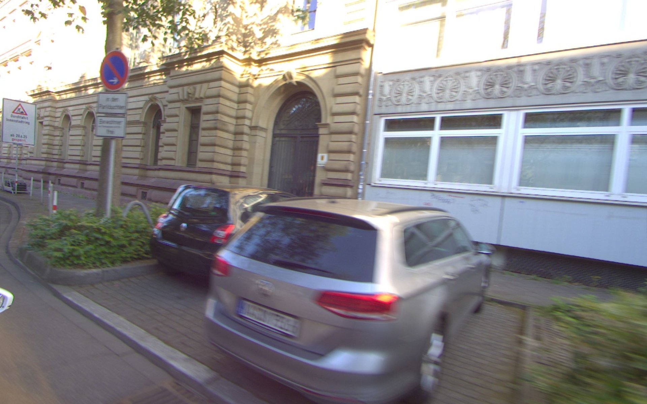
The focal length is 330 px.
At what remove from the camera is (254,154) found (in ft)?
38.6

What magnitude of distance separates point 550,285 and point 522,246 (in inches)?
37.5

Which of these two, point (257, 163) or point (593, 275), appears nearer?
point (593, 275)

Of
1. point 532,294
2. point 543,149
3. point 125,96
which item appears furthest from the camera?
point 543,149

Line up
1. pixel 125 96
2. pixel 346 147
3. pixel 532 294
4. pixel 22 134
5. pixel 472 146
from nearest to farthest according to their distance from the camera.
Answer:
pixel 125 96 → pixel 532 294 → pixel 472 146 → pixel 346 147 → pixel 22 134

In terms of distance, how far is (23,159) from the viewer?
24873mm

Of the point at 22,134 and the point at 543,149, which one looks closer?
the point at 543,149

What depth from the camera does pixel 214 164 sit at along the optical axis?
11480 mm

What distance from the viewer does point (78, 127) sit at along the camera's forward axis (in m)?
18.2

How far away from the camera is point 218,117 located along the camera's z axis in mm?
11411

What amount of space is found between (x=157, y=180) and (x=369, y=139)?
28.4 ft

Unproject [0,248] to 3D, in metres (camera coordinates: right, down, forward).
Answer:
(-6.07, 0.67, 6.23)

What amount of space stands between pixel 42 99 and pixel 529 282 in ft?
88.1

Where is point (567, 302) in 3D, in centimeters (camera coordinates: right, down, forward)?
(355, 129, 486)

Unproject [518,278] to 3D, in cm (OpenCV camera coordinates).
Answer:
(420, 140, 720)

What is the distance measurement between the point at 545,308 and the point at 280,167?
10540 mm

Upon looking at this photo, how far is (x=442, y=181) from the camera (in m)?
8.56

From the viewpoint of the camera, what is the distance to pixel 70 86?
18.3 meters

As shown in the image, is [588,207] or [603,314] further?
[588,207]

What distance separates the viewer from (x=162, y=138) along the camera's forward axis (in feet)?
44.9

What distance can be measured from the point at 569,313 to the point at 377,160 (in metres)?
5.90

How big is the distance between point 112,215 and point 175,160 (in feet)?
24.9

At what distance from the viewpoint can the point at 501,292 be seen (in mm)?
5893
